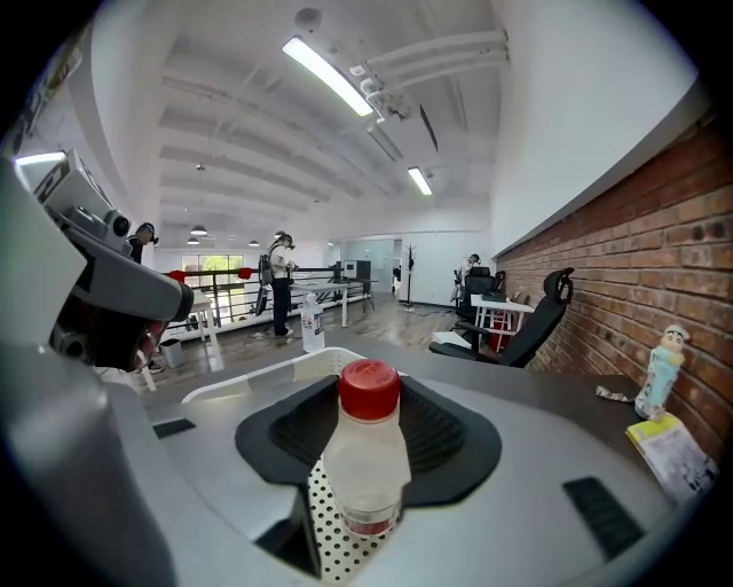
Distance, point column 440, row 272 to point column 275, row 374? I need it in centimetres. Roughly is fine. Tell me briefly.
The distance separating point column 440, row 272 and point column 275, row 374 is roughly 494cm.
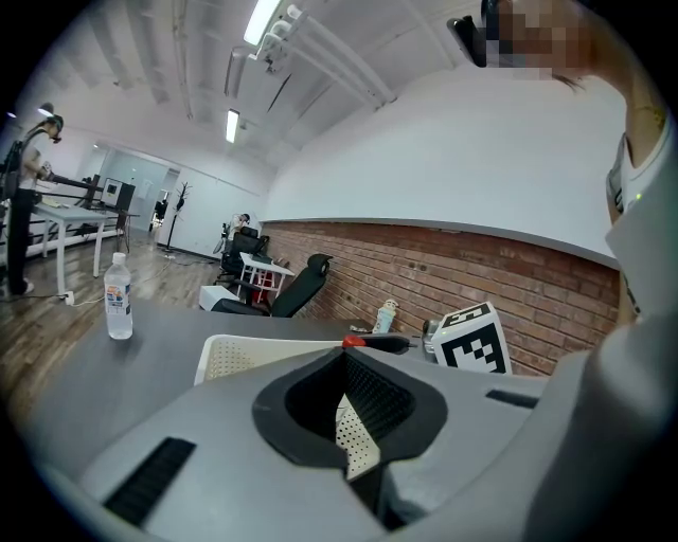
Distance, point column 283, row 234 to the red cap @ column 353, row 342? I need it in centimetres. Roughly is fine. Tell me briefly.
The distance separating point column 283, row 234 and the red cap @ column 353, row 342 is roughly 273cm.
